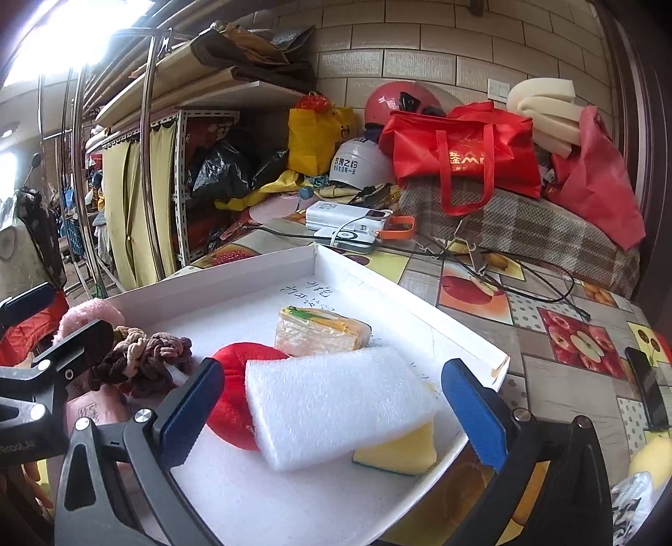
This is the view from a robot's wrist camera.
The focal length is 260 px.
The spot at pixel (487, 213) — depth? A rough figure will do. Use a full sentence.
The spot at pixel (487, 213) is at a depth of 51 centimetres.

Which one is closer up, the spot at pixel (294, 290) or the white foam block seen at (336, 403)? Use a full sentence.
The nearer to the camera, of the spot at pixel (294, 290) and the white foam block seen at (336, 403), is the white foam block seen at (336, 403).

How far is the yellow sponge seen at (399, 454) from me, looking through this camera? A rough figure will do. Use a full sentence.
The estimated depth of the yellow sponge seen at (399, 454) from the camera is 11 centimetres.

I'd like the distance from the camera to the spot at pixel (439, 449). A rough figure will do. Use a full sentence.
The picture puts the spot at pixel (439, 449) at a depth of 13 centimetres.

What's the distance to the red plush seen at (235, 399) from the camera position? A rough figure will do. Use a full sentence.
The red plush seen at (235, 399) is at a depth of 11 centimetres.

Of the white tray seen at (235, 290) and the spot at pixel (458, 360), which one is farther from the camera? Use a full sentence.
Between the spot at pixel (458, 360) and the white tray seen at (235, 290), the one lying at greater depth is the white tray seen at (235, 290).

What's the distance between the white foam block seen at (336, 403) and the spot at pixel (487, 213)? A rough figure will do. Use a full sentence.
The vector from the white foam block seen at (336, 403) to the spot at pixel (487, 213) has a length of 59 centimetres.

